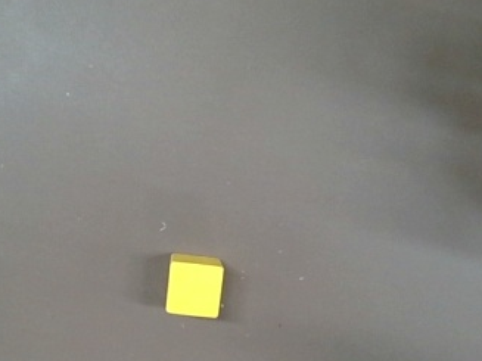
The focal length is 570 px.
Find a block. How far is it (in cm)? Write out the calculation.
Position in the image: (193, 291)
Edge pixels: (169, 283), (222, 288)
Span in pixels = sqrt((222 - 169)^2 + (288 - 283)^2) = 53 px
Physical span ≈ 4.9 cm
Depth = focal length * physical span / span in pixels = 570 * 4.9 / 53 = 52.7 cm
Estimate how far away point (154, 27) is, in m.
0.538
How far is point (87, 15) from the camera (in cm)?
53.7
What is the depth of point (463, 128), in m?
0.545
